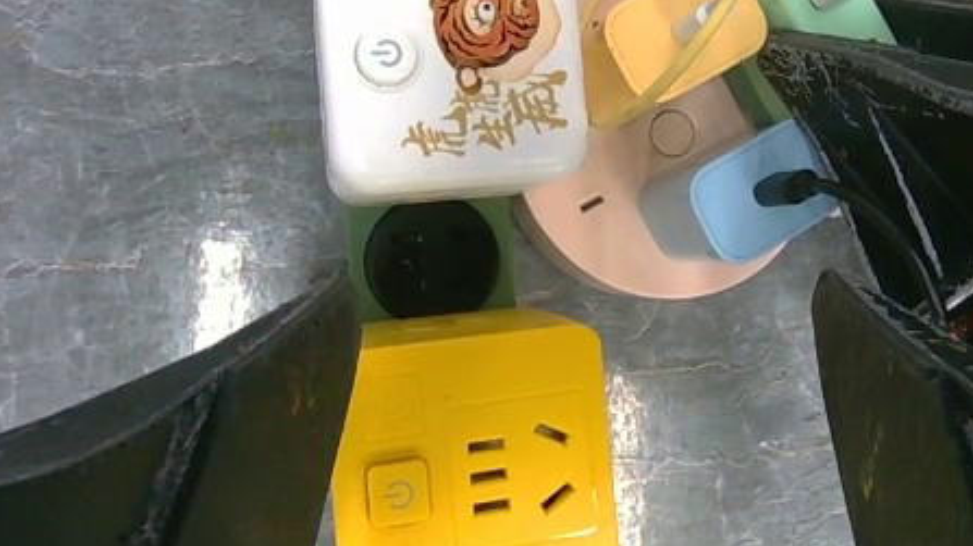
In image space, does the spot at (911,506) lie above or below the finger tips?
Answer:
Below.
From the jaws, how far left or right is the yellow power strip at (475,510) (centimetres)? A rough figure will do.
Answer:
Left: 2 centimetres.
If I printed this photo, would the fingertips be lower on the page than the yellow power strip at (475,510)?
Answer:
No.
